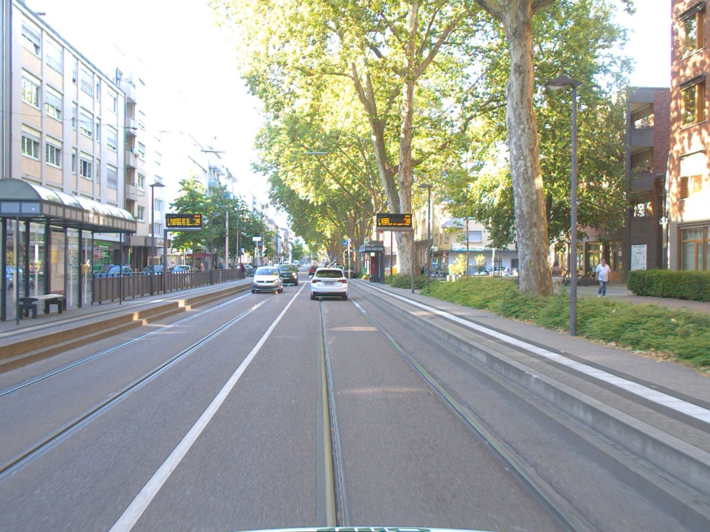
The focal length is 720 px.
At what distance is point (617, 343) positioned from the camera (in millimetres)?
11599

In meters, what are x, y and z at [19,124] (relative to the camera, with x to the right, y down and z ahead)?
(-17.93, -7.20, 37.78)

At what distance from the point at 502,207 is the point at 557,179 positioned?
12.9 feet

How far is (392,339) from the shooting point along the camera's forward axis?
15.2 m

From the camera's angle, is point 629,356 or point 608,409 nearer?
point 608,409

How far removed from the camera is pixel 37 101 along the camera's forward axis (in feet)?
135

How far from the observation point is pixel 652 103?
52.1 m

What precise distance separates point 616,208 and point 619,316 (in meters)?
40.0

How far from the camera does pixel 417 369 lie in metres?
10.8

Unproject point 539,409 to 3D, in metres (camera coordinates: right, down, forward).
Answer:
(1.86, 1.38, 7.28)

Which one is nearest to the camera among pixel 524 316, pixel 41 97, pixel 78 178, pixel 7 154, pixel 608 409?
pixel 608 409

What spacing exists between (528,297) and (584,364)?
895 centimetres

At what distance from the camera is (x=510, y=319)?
16680mm

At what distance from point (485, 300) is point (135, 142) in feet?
158

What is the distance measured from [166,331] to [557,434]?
40.0 feet

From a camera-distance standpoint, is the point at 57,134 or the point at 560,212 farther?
the point at 560,212

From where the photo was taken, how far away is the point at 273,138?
65610 millimetres

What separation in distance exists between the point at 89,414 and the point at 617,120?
47.4 m

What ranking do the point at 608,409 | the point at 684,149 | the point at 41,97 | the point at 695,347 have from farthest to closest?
the point at 41,97 → the point at 684,149 → the point at 695,347 → the point at 608,409

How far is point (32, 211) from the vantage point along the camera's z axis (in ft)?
48.2

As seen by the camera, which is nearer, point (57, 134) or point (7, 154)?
point (7, 154)

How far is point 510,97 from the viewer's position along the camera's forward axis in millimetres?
19074

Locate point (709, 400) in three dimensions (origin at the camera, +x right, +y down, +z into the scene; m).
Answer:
(3.21, 1.16, 6.58)
